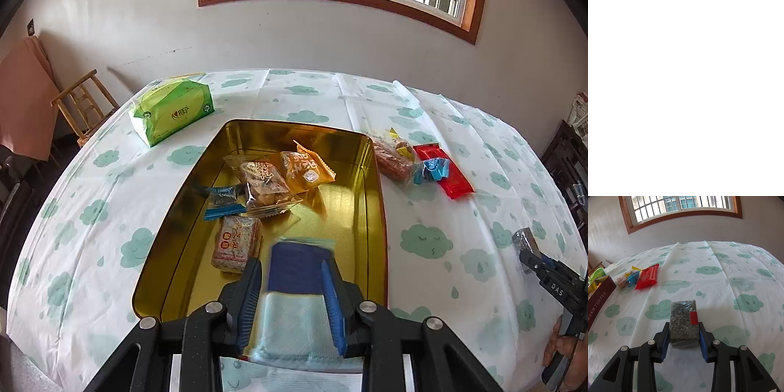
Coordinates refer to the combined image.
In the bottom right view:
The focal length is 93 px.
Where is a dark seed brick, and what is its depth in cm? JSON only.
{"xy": [684, 319], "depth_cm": 11.4}
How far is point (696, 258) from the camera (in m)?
0.287
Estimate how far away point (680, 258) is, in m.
0.305
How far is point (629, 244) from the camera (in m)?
1.035
